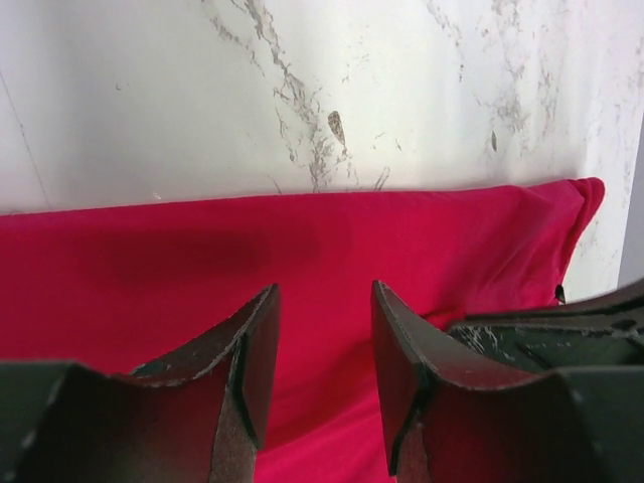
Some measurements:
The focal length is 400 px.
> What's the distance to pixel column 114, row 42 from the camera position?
Maybe 11.9 centimeters.
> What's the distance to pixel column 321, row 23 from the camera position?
Maybe 16.0 centimeters.
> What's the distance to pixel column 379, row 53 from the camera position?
Maybe 18.1 centimeters.
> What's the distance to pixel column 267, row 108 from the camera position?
Maybe 15.3 centimeters.
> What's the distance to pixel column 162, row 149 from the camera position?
Maybe 13.3 centimeters.
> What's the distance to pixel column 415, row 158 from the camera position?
Maybe 20.9 centimeters.
